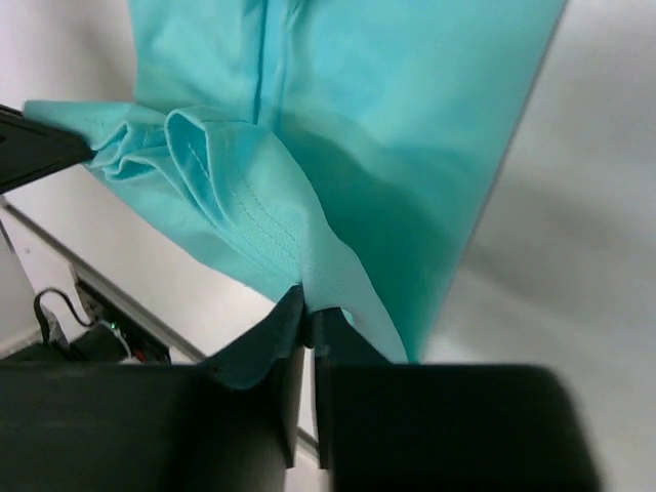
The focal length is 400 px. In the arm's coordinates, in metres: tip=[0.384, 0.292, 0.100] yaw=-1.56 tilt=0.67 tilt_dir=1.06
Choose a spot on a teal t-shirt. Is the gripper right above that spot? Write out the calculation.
Teal t-shirt: pixel (388, 103)
Going straight down, the gripper lands at: (405, 215)
Offset right in the image ≈ -0.014 m
Offset up in the image ≈ 0.054 m
Image right, in the arm's axes = (cos(yaw), sin(yaw)) = (cos(-1.56), sin(-1.56)) = (0.011, -1.000)
Image up, in the arm's axes = (-sin(yaw), cos(yaw)) = (1.000, 0.011)
Move = offset right · image right + offset up · image up = -0.014 · (0.011, -1.000) + 0.054 · (1.000, 0.011) = (0.054, 0.015) m
New position = tip + move = (0.384, 0.292) + (0.054, 0.015) = (0.438, 0.307) m
Distance to move = √(0.054² + 0.015²) = 0.056 m
Lined up (within 0.02 m)? 0.056 ≥ 0.02, so no
